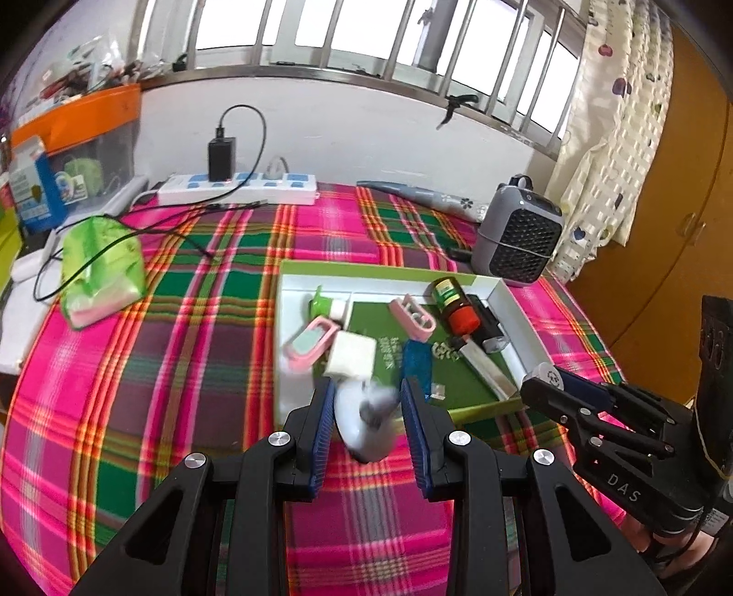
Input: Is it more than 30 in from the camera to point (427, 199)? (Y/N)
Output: N
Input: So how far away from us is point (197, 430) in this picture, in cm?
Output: 15.1 cm
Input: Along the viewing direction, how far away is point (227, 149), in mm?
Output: 323 mm
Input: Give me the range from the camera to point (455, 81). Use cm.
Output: 51.2 cm
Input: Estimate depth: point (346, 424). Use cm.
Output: 11.3 cm
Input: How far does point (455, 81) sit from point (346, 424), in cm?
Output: 78.1 cm
